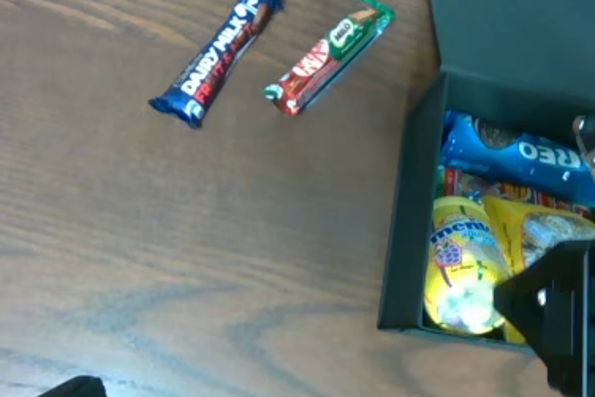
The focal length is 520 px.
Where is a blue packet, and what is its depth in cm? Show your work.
Pixel: (500, 154)
Endpoints: (526, 184), (540, 137)
Apparent size = sqrt((540 - 526)^2 + (184 - 137)^2) = 49 px
Physical size ≈ 3.9 cm
Distance = focal length * physical size / apparent size = 520 * 3.9 / 49 = 41.4 cm
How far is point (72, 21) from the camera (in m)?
0.393
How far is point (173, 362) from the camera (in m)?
0.357
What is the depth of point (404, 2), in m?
0.457
